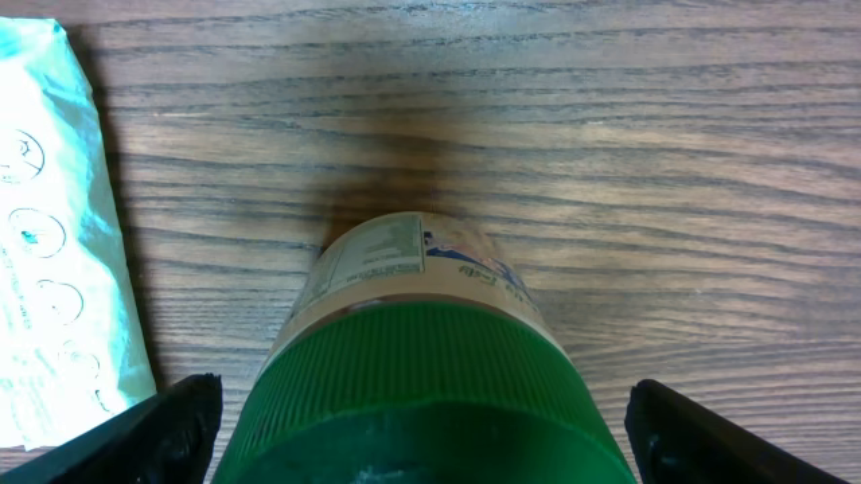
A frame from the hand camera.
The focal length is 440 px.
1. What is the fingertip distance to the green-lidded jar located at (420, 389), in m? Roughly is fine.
0.04 metres
